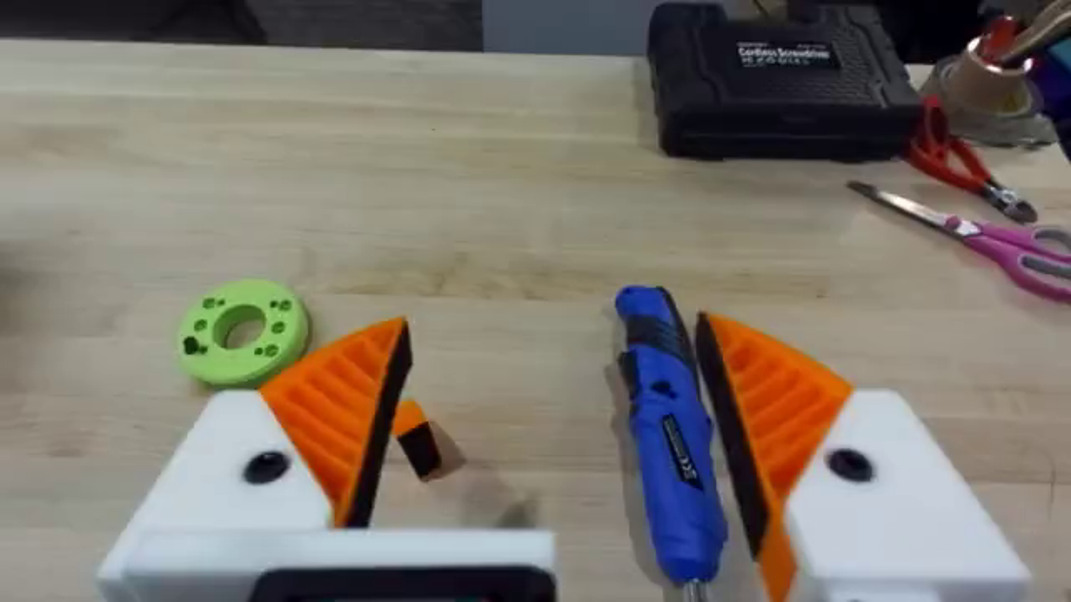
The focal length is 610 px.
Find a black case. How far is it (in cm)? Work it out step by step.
Location: (784, 76)
Endpoints: (651, 81), (907, 81)
Size in pixels = 907 - 651 = 256 px
Actual size ≈ 23.0 cm
Distance from the camera = focal length · actual size / size in pixels = 610 · 23.0 / 256 = 54.8 cm
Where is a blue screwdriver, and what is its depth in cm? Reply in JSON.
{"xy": [671, 437], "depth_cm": 38.5}
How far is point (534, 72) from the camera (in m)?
0.644
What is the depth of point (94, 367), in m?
0.451
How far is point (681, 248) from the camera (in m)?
0.521
